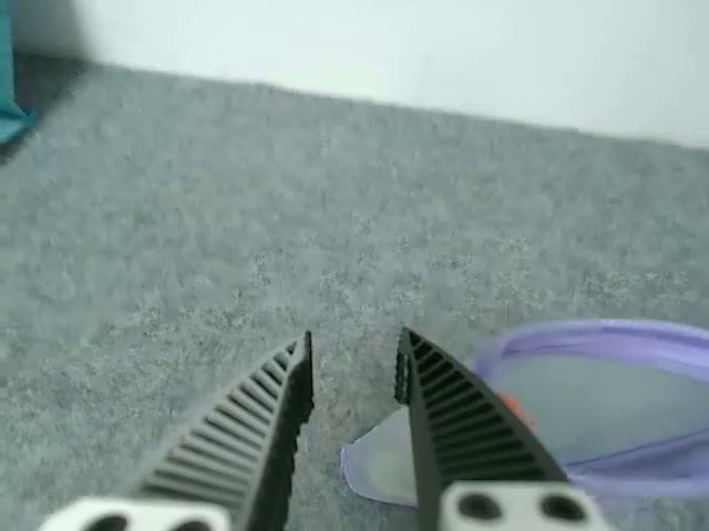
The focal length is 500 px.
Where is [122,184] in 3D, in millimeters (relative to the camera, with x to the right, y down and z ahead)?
(-155, -53, 351)

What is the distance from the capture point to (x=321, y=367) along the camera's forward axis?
12.15 inches

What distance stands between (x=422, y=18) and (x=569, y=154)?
168 mm

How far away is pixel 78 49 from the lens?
1.490 ft

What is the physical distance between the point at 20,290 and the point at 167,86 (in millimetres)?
199

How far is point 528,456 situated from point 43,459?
266mm

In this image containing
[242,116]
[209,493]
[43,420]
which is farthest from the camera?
[242,116]

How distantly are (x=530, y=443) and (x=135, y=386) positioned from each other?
249 millimetres

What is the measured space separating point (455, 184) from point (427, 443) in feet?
1.03

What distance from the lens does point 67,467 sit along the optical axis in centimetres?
26.1

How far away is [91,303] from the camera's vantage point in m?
0.30

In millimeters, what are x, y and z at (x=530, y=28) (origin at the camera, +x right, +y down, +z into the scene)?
(157, -198, 430)

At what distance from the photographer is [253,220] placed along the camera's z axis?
351mm

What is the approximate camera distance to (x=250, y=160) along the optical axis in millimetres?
375

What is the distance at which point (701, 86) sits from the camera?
44.5 cm

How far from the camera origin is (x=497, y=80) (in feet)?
1.49

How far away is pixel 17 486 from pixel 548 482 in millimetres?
276

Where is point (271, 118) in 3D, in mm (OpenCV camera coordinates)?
(-59, -113, 402)

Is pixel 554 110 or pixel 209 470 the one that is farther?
pixel 554 110

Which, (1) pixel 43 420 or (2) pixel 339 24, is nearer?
(1) pixel 43 420

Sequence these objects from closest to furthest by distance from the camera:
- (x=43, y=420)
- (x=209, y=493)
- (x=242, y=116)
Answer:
(x=209, y=493), (x=43, y=420), (x=242, y=116)

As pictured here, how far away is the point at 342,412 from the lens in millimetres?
299

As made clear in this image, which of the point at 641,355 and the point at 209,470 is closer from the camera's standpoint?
the point at 209,470
